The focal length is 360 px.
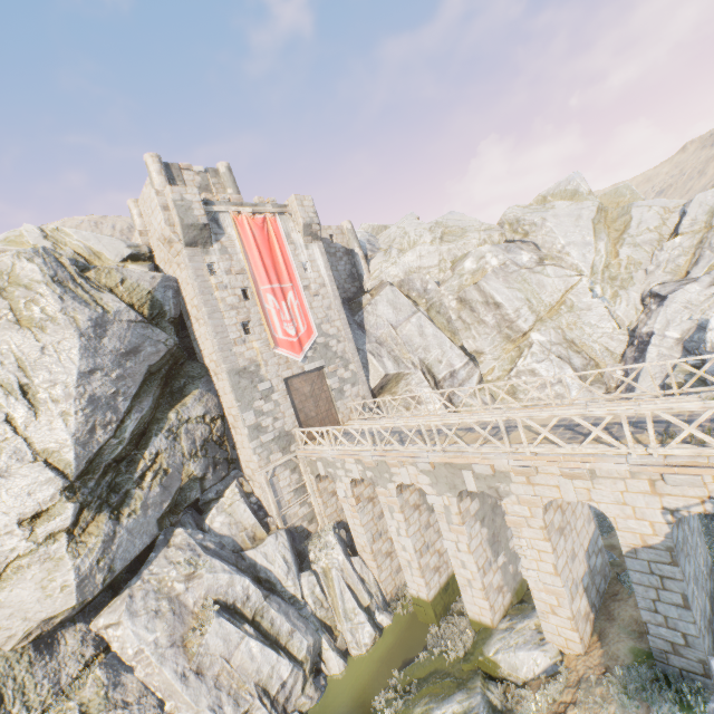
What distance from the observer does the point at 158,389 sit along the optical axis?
17203 mm

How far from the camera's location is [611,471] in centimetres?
916

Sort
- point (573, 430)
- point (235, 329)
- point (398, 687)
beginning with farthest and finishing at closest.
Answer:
point (235, 329)
point (398, 687)
point (573, 430)

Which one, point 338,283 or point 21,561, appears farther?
point 338,283

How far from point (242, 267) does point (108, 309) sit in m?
6.70

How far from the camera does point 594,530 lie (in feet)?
43.8

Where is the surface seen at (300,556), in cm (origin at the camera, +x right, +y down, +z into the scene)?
(-288, 1017, 1823)

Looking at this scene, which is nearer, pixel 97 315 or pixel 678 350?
pixel 97 315

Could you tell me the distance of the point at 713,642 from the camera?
9.66 m

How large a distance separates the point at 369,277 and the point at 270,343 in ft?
43.0

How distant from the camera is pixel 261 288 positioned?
790 inches

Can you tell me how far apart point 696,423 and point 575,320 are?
19.4m

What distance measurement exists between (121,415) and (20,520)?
441cm

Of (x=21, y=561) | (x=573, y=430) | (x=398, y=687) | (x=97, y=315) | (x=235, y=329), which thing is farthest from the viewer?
(x=235, y=329)

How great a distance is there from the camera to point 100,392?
14.4m

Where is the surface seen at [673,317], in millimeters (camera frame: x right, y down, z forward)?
(18411, -2305, 20781)

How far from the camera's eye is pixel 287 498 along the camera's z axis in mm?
19000

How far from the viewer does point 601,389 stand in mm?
23094

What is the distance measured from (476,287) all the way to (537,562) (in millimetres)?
20492

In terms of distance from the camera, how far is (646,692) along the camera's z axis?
9.12 meters

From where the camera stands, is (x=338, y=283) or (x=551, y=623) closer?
(x=551, y=623)

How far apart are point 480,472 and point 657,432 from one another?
488 cm

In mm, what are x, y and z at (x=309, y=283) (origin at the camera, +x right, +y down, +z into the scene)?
(-2999, -4621, 22578)
